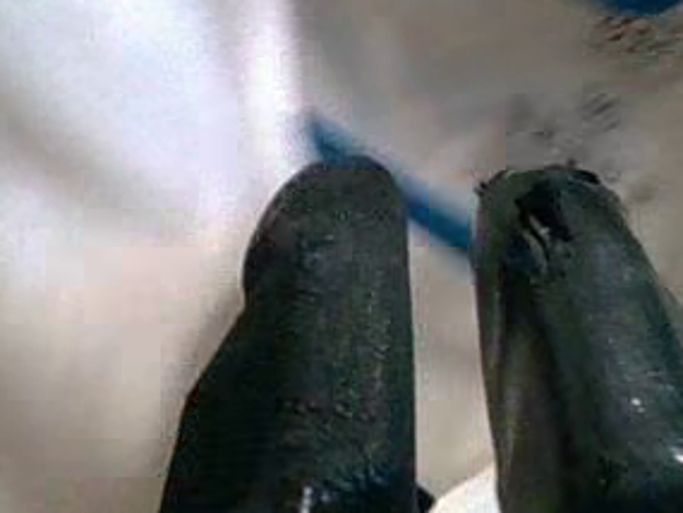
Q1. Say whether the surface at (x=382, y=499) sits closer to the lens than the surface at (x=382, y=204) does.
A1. yes

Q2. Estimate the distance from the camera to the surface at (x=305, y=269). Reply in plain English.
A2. It's 3.0 inches away.

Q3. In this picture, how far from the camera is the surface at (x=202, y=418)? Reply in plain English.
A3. About 2.8 inches.

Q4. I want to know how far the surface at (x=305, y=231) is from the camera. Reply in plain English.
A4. 3.1 inches or so.

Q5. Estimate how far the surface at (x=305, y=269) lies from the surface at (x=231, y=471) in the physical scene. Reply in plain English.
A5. Roughly 0.7 inches in a straight line.

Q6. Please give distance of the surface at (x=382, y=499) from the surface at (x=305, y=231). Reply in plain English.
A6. Somewhere around 1.0 inches.

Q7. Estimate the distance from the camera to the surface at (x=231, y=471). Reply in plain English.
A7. The depth is 2.5 inches.

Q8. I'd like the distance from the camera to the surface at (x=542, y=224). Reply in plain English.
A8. Roughly 3.1 inches.

